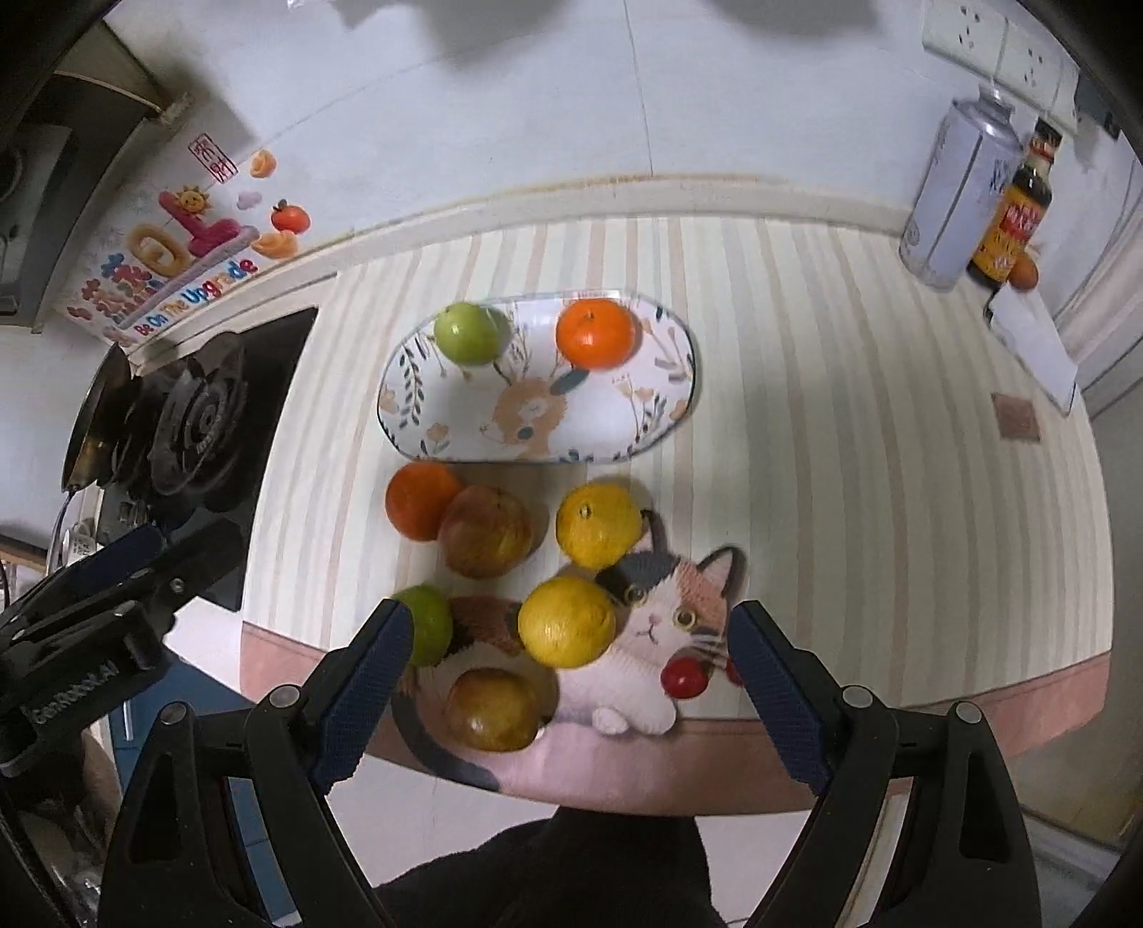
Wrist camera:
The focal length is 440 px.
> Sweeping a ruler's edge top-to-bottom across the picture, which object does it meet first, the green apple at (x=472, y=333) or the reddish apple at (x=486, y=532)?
The green apple.
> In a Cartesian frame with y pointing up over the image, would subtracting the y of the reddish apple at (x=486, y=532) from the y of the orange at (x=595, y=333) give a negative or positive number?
Positive.
